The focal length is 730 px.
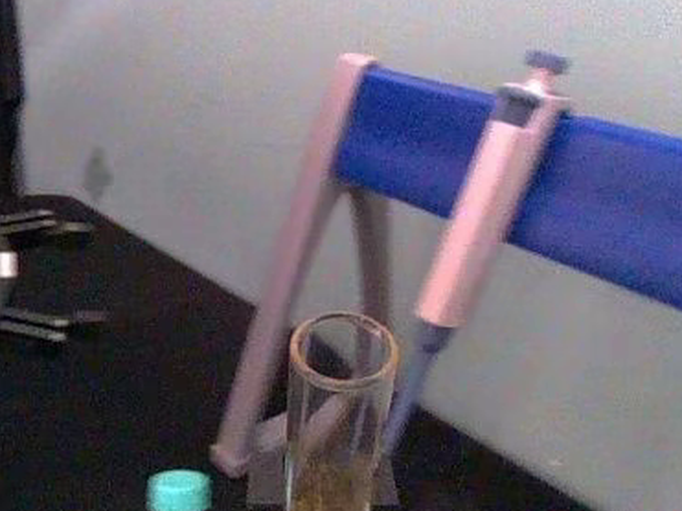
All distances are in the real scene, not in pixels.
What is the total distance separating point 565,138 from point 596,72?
122mm

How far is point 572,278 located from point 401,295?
143 mm

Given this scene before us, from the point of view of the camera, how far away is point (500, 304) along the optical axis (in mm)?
522

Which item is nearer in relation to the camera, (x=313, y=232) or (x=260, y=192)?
(x=313, y=232)

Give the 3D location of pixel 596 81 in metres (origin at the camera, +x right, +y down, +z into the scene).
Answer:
(0.153, -0.105, 0.445)

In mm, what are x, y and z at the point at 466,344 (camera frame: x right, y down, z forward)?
(92, 66, 550)

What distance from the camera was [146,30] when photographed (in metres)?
0.742

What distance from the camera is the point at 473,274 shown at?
1.148 ft

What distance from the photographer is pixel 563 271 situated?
48.6 cm

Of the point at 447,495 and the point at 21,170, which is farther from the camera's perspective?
the point at 21,170

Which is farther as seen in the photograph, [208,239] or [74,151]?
[74,151]

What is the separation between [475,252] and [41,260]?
0.550 m

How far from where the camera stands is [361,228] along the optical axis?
0.499 metres

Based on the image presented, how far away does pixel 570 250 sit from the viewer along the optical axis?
0.342 metres

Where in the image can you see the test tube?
(337, 447)

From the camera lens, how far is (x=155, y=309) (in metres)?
0.673

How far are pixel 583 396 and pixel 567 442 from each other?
0.126 ft

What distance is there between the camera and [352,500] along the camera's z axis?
0.128 meters
